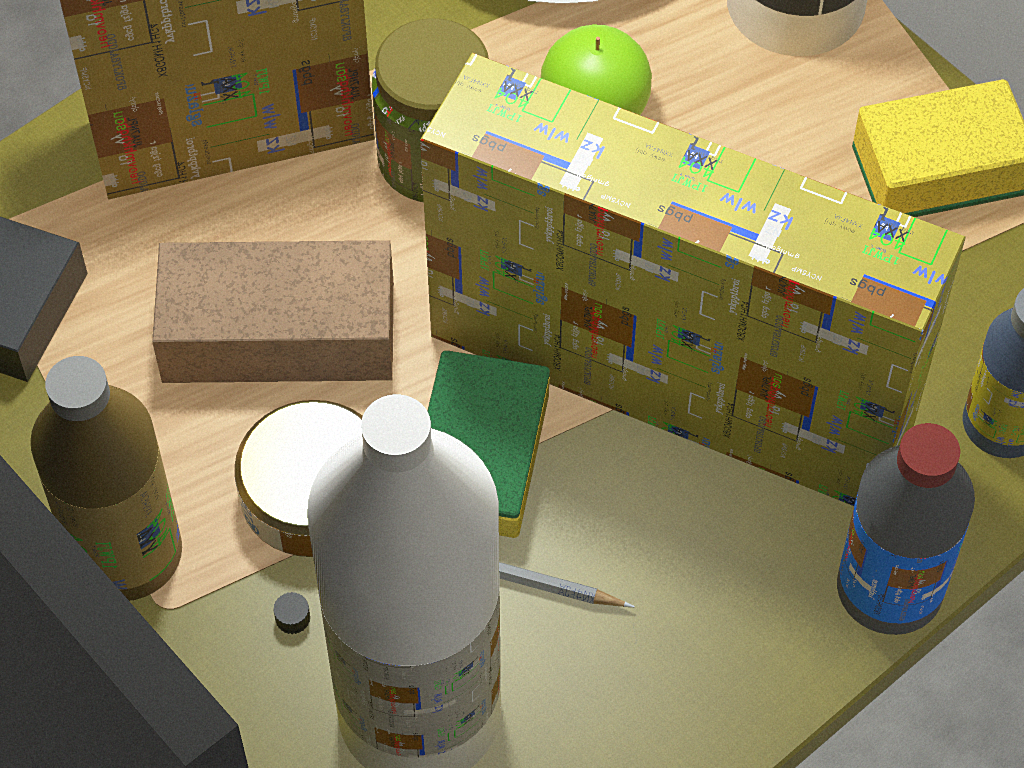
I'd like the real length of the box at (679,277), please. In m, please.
The overall length of the box at (679,277) works out to 0.29 m.
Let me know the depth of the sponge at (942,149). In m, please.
In this image, the depth of the sponge at (942,149) is roughly 1.50 m.
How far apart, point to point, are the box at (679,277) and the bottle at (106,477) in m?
The box at (679,277) and the bottle at (106,477) sit about 0.31 m from each other.
